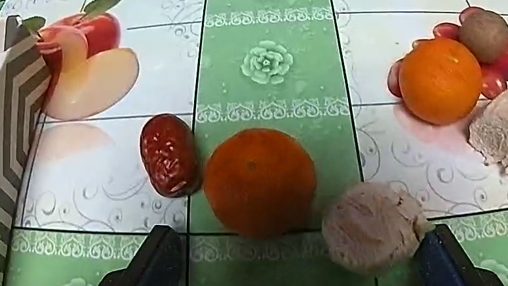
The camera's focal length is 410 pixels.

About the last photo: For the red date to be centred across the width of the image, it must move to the right.
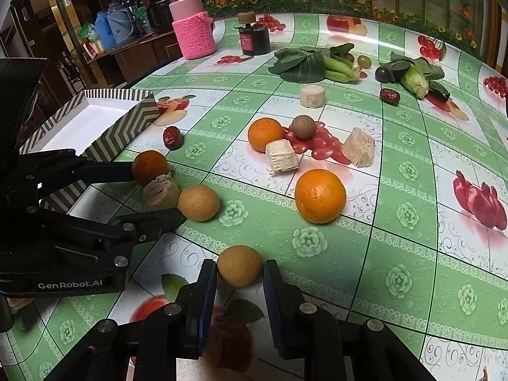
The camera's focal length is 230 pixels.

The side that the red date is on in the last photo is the left.
